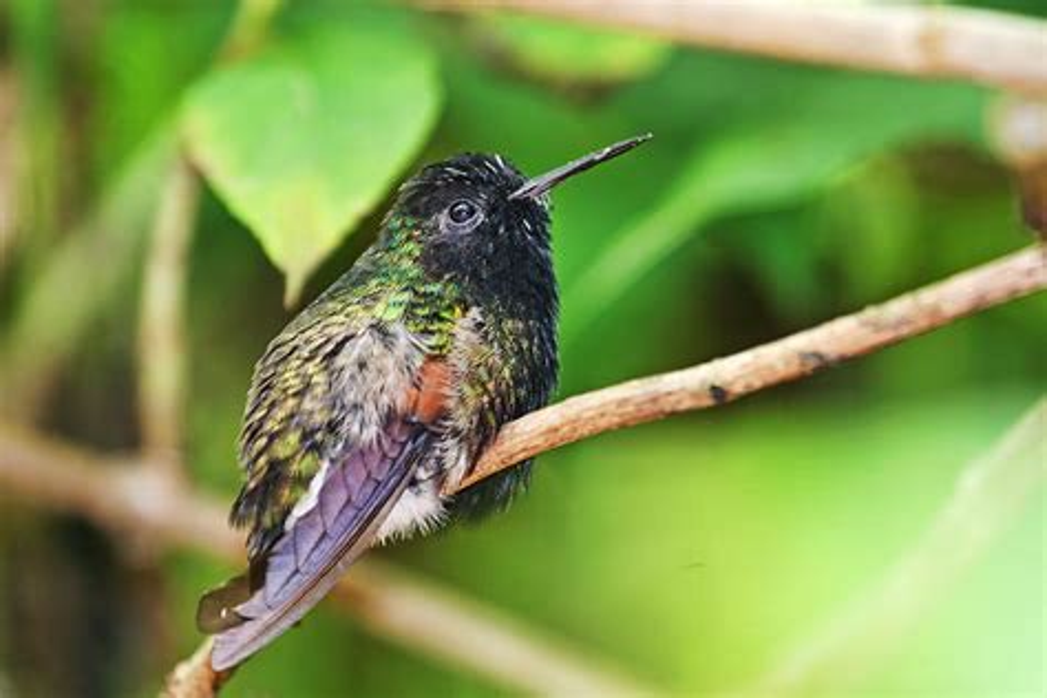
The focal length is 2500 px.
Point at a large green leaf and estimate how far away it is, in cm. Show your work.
Location: (312, 135)
Edges: (233, 210), (416, 38)
Span in pixels = √((416 - 233)² + (210 - 38)²) = 251 px
Actual span ≈ 3.4 cm
Depth = focal length · actual span / span in pixels = 2500 · 3.4 / 251 = 33.9 cm
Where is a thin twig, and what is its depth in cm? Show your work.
Location: (166, 321)
Edges: (157, 464), (180, 160)
Span in pixels = √((180 - 157)² + (464 - 160)²) = 305 px
Actual span ≈ 4.7 cm
Depth = focal length · actual span / span in pixels = 2500 · 4.7 / 305 = 38.5 cm
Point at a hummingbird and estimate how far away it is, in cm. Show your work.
Location: (396, 392)
Edges: (215, 665), (643, 135)
Span in pixels = √((643 - 215)² + (665 - 135)²) = 681 px
Actual span ≈ 7.8 cm
Depth = focal length · actual span / span in pixels = 2500 · 7.8 / 681 = 28.6 cm
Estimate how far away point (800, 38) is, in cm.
36.2
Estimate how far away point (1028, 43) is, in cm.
34.1
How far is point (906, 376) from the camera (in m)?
0.455
